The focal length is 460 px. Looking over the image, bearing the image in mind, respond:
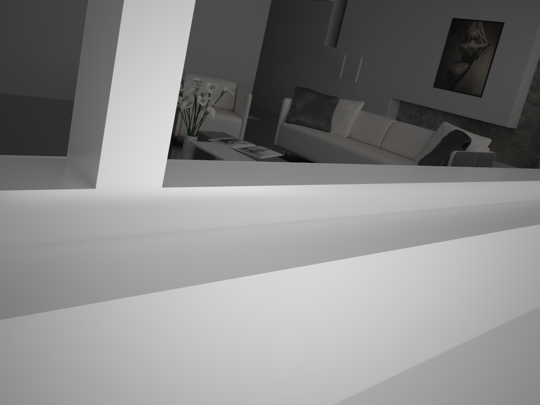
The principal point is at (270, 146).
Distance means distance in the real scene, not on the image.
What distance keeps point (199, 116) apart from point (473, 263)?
3467 mm

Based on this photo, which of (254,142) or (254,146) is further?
(254,142)

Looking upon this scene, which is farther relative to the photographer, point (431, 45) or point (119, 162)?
point (431, 45)

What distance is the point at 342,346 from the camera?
1534mm

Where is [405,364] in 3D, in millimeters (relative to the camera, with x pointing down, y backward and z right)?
(875, -1870, 545)

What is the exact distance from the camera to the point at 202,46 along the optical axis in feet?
22.8

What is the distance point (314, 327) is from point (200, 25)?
602cm

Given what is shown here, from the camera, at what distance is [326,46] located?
8.52m

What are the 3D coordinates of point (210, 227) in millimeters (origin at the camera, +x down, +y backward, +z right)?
(108, -626, -81)

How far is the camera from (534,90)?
6.00 m

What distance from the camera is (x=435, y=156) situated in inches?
171

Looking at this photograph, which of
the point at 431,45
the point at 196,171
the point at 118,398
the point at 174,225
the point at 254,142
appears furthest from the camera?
the point at 431,45

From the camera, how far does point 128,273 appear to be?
0.47 meters

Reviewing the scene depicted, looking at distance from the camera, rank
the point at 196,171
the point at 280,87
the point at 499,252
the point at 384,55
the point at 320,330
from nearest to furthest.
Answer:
the point at 196,171 < the point at 320,330 < the point at 499,252 < the point at 384,55 < the point at 280,87

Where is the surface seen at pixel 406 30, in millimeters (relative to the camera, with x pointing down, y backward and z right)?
(-1797, -7166, 2112)

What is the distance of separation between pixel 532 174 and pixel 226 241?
1215 millimetres

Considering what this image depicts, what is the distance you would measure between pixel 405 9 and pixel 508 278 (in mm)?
5683

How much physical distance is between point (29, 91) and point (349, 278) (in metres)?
5.39

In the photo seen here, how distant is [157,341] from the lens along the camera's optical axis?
3.40 feet

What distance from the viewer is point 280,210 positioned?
27.6 inches

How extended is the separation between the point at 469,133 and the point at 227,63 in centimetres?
399

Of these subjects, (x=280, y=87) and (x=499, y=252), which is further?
(x=280, y=87)

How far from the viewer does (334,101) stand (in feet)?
18.5
